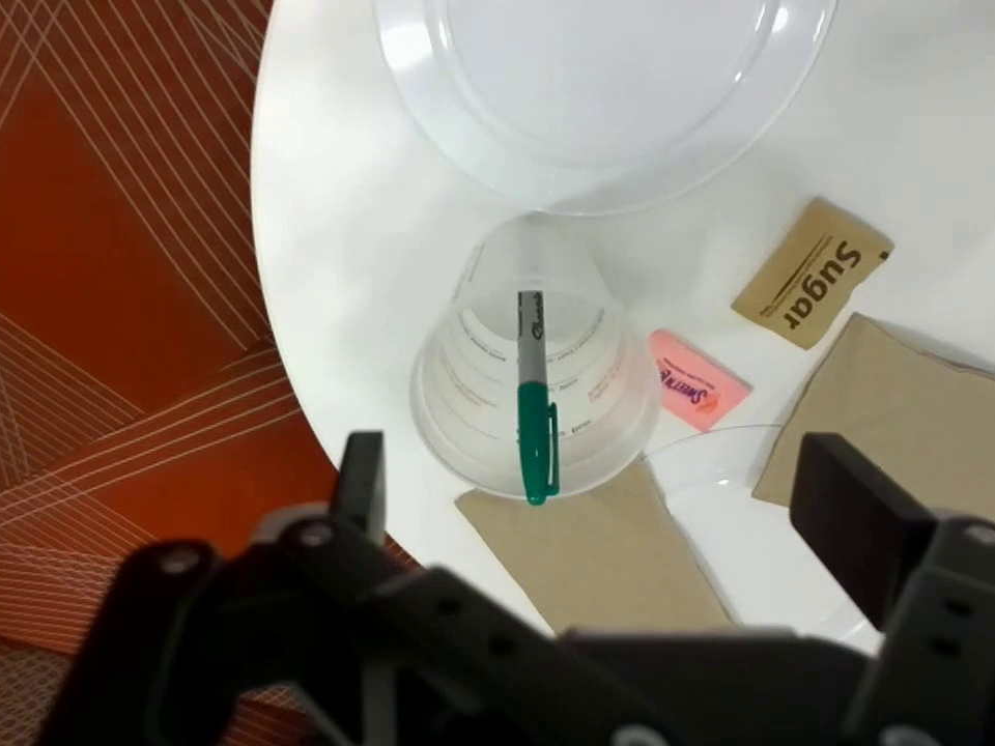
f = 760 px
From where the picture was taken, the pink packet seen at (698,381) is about 400 millimeters away.
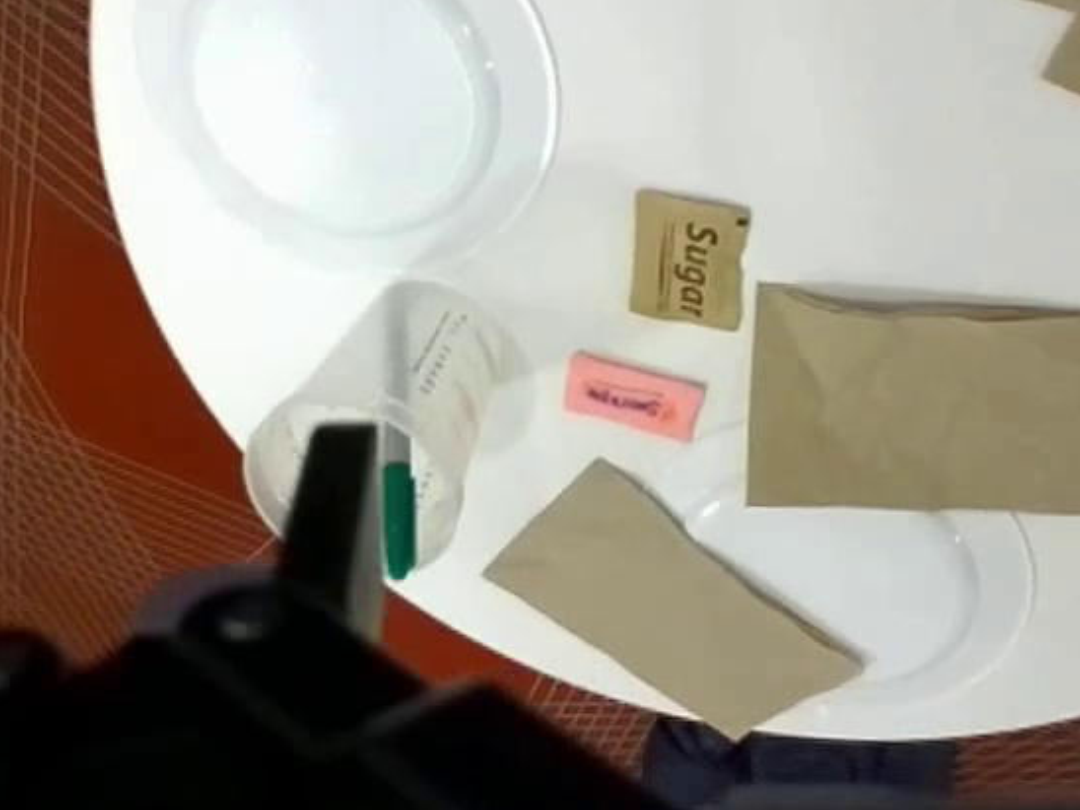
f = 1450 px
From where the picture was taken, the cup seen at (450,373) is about 655 millimeters away.
